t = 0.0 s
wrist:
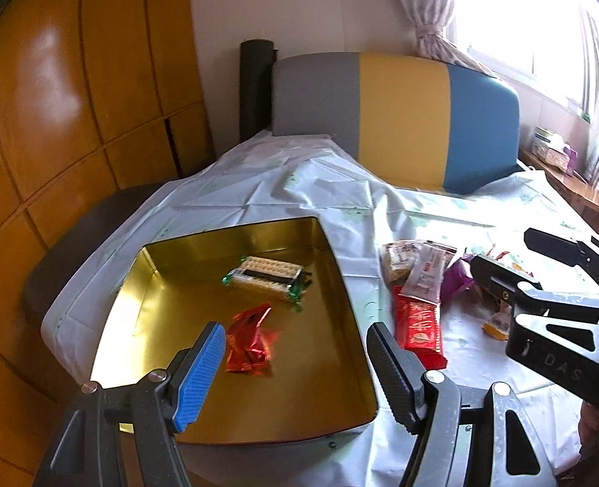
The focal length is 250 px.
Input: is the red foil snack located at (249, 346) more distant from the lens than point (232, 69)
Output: no
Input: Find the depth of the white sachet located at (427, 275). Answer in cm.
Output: I'd say 27.9 cm.
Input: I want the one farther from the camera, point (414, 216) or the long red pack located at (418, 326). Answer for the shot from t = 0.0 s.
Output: Point (414, 216), it's more distant.
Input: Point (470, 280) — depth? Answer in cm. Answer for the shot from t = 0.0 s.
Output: Point (470, 280) sits about 24.3 cm away.
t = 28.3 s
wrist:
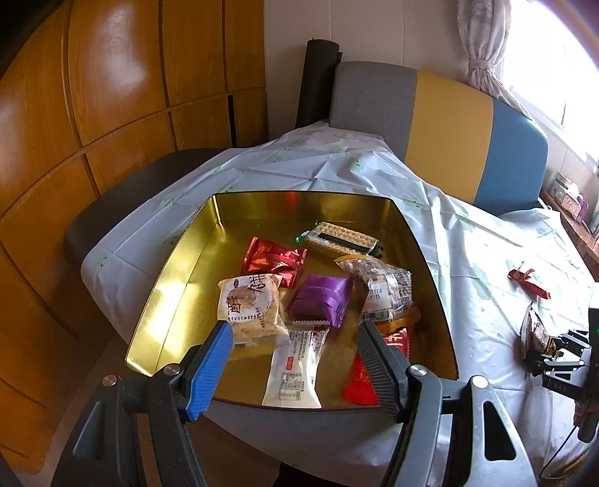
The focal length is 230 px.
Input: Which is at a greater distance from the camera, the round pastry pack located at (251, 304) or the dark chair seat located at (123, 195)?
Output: The dark chair seat.
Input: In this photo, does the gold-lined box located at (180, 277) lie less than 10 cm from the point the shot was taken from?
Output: no
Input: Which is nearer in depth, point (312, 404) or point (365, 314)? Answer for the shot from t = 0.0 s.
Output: Closer: point (312, 404)
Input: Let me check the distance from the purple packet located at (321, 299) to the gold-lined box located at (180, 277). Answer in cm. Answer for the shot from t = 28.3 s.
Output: About 16.8 cm apart.
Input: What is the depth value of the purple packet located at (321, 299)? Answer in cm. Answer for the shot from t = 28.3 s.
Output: About 20.7 cm from the camera.
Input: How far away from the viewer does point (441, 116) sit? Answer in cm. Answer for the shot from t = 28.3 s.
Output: It's roughly 68.2 cm from the lens.
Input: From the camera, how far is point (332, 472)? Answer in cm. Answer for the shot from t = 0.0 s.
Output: Its depth is about 14.7 cm.
